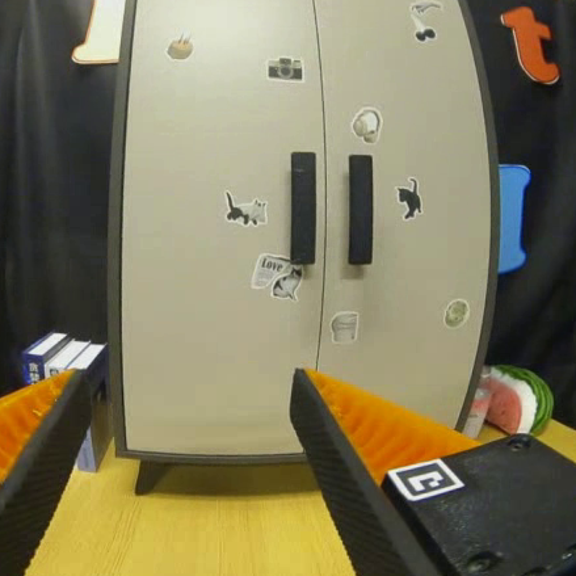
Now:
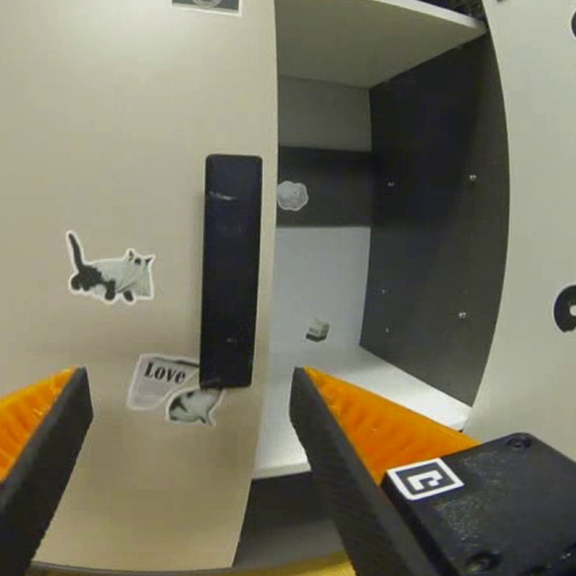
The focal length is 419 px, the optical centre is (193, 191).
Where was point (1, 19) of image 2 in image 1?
[181, 84]
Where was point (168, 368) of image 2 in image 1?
[273, 260]
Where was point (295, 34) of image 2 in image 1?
hidden
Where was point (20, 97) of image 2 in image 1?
[198, 126]
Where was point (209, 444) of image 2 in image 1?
[294, 311]
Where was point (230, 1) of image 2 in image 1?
[298, 74]
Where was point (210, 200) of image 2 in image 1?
[293, 171]
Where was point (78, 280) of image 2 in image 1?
[230, 213]
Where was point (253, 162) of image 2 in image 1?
[311, 154]
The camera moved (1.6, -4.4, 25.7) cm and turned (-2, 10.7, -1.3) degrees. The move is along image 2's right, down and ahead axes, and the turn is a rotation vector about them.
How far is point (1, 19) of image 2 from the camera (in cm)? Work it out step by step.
Same point in image 1: (181, 84)
Lens distortion: too large to triangulate
Estimated depth ≈ 22.0 cm
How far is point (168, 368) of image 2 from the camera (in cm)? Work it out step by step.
Same point in image 1: (273, 260)
Lens distortion: too large to triangulate
Estimated depth ≈ 22.9 cm
